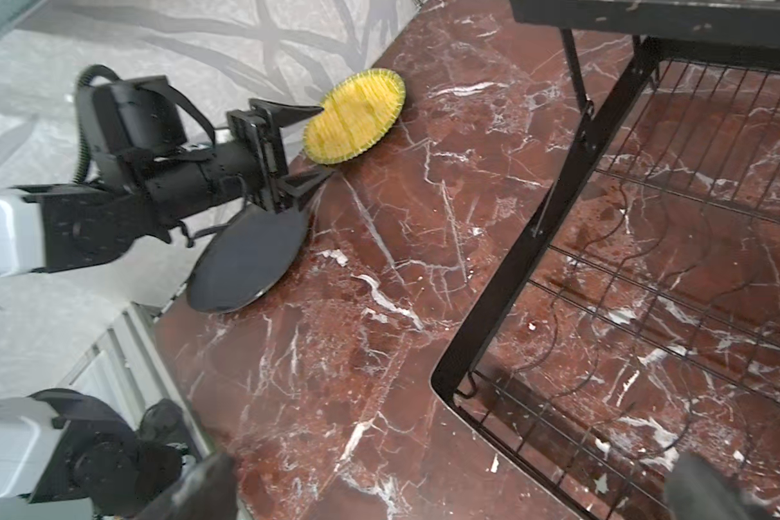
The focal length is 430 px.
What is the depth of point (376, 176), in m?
0.601
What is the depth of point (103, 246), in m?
0.351
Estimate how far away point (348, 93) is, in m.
0.705
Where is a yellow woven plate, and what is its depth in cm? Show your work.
Location: (362, 105)
Edge pixels: (311, 159), (396, 74)
Size in pixels = √((396 − 311)² + (159 − 74)²) = 120 px
Physical size ≈ 17.7 cm
Depth = focal length × physical size ÷ size in pixels = 430 × 17.7 ÷ 120 = 63.4 cm
